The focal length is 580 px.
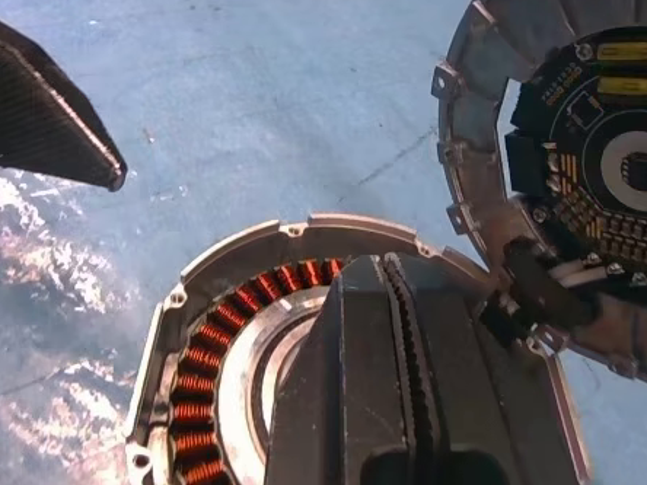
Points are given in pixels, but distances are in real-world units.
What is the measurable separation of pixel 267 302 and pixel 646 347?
0.263 feet

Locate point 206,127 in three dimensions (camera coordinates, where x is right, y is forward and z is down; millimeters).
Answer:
(-43, 207, -42)

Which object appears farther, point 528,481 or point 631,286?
point 631,286

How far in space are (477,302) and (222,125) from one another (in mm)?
115

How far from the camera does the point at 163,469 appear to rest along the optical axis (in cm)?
10.6

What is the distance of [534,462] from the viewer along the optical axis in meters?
0.06

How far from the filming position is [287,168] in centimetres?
20.3

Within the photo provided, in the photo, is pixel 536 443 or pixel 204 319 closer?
pixel 536 443

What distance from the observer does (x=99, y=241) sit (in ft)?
0.55

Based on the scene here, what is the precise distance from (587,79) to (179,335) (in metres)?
0.10

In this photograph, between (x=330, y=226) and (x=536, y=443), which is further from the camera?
(x=330, y=226)

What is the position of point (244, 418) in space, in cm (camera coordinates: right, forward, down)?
(-1.6, 11.7, 3.5)

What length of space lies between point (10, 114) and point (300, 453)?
92 mm

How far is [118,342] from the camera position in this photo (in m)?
0.15

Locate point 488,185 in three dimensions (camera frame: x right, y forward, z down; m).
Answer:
(0.038, 0.132, -0.013)

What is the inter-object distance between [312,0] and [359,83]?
7.0 cm

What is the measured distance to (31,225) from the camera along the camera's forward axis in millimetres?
165

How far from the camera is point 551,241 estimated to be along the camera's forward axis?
0.416 ft

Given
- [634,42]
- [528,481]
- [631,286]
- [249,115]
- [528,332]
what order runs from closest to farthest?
1. [528,481]
2. [634,42]
3. [631,286]
4. [528,332]
5. [249,115]

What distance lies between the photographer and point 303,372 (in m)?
0.07

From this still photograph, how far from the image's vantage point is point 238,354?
0.12 m

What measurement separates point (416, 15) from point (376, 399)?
0.28 meters

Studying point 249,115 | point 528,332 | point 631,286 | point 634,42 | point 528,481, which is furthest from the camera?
point 249,115
